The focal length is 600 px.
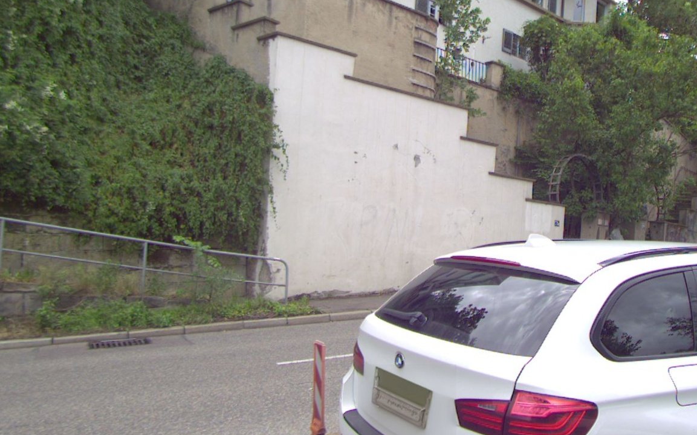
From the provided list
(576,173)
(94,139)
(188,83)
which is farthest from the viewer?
(576,173)

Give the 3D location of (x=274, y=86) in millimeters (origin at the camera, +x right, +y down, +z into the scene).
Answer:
(-1441, -2510, 12172)

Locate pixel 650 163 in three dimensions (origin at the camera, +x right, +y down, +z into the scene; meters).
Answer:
(9.32, -1.61, 17.44)

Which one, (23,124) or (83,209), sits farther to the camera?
(83,209)

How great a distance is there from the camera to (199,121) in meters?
12.6

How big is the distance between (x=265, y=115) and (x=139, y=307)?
4.33m

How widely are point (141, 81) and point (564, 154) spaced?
13.9m

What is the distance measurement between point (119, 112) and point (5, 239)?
3173mm

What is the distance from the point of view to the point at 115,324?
31.2 feet

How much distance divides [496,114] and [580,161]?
321 cm

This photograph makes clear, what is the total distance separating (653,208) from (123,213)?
18.5 meters

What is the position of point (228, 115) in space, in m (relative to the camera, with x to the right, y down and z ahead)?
(-2.36, -1.98, 12.40)

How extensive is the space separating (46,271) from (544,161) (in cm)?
1525

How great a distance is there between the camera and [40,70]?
38.1 ft

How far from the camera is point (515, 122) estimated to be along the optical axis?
20.5 m

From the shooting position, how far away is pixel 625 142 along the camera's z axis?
1634 centimetres

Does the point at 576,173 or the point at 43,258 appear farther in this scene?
the point at 576,173

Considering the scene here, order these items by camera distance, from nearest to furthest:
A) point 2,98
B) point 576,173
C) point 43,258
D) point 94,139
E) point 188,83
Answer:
point 2,98 < point 43,258 < point 94,139 < point 188,83 < point 576,173

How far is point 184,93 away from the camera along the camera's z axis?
13546 mm

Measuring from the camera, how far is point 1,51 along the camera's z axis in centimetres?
1134

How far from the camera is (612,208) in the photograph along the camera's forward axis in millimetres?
18703

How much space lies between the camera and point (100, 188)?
11.2m

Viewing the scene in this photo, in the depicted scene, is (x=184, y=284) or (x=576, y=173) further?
(x=576, y=173)
